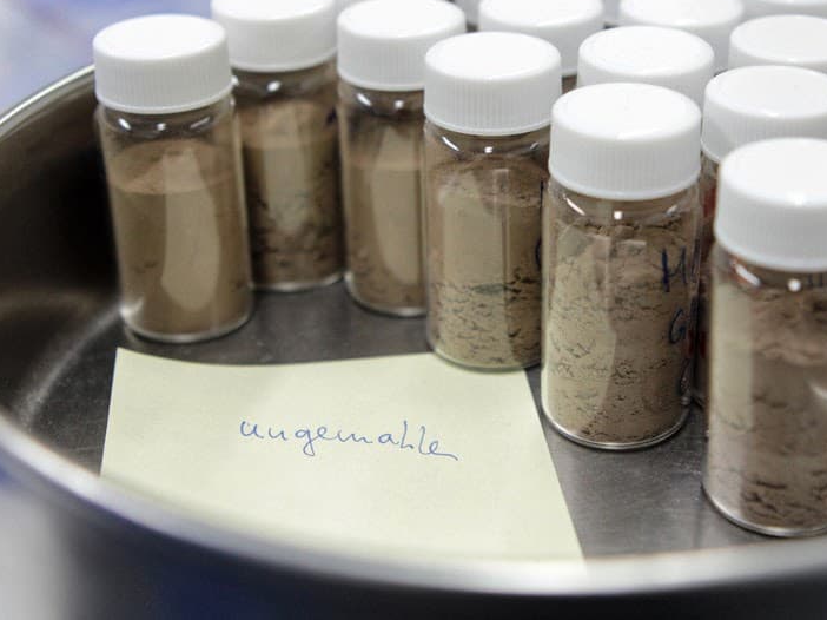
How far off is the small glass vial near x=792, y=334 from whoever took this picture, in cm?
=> approximately 27.2 centimeters
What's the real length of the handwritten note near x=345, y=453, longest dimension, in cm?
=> approximately 7.4 centimeters
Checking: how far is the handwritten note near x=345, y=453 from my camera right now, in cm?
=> approximately 31.5 centimeters
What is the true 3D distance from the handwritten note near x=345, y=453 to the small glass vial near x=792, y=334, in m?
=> approximately 0.082 meters
